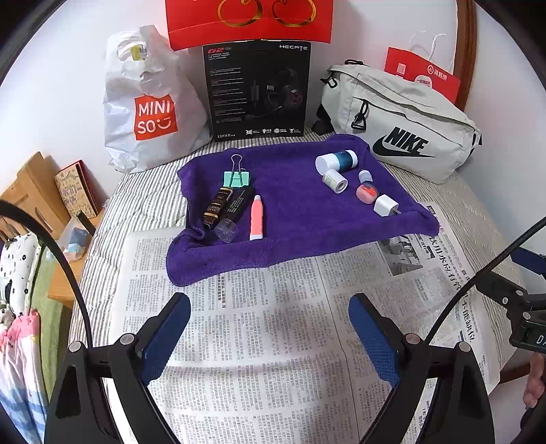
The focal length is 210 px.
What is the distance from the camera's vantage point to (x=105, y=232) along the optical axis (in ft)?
0.949

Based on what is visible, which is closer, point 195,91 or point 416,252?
point 416,252

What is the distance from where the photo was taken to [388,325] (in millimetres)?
74

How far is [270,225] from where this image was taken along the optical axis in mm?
282

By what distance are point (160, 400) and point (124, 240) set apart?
24.2 centimetres

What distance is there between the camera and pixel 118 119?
0.281 metres

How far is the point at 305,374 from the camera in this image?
0.551ft

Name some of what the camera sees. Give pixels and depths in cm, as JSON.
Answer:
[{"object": "newspaper", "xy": [259, 342], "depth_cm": 19.4}, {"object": "small blue cap", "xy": [364, 176], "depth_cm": 32.3}, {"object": "white charger plug", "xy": [385, 206], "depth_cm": 27.2}, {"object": "round orange case", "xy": [367, 194], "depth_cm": 29.8}, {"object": "black headset box", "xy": [258, 89], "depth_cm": 35.0}, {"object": "pink tube", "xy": [256, 219], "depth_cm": 27.5}]

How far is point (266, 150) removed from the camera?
13.96 inches

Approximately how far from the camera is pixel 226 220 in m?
0.263

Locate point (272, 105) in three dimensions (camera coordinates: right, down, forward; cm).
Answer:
(0.6, -28.2, 38.4)

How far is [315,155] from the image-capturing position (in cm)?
37.2

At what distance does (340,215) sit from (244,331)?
0.205 meters

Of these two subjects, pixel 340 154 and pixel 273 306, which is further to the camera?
pixel 340 154

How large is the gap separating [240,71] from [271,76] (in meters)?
0.064

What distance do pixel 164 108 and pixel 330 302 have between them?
0.393 metres

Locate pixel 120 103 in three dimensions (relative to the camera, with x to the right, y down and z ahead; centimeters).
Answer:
(-28.4, -25.4, 26.1)

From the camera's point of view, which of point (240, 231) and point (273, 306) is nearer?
point (273, 306)
